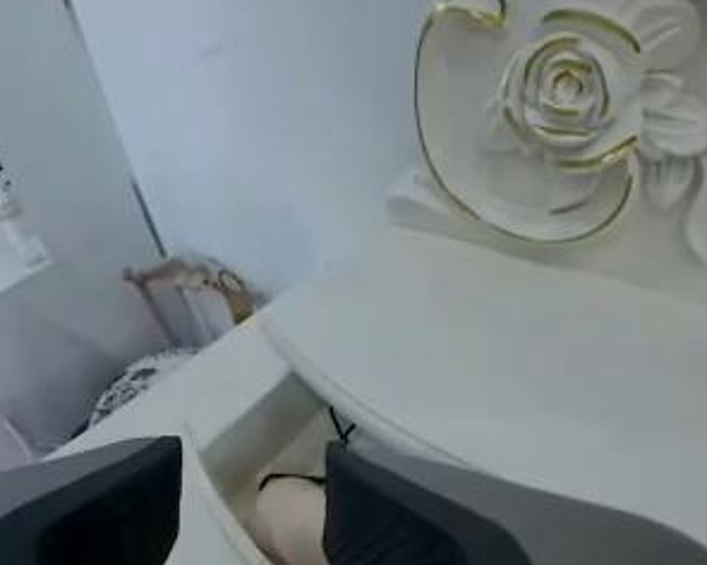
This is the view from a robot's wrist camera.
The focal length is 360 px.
- lens-to-point at (133, 329) distance: 77.6 centimetres.
- the point at (473, 149) depth estimate: 19.5 centimetres.
- the point at (192, 123) camera depth: 42.9 centimetres.
- the point at (490, 132) z-depth: 18.4 centimetres.
- camera range to the point at (523, 118): 15.5 centimetres.
- the point at (473, 149) to the point at (490, 132) straight line: 1.4 centimetres.
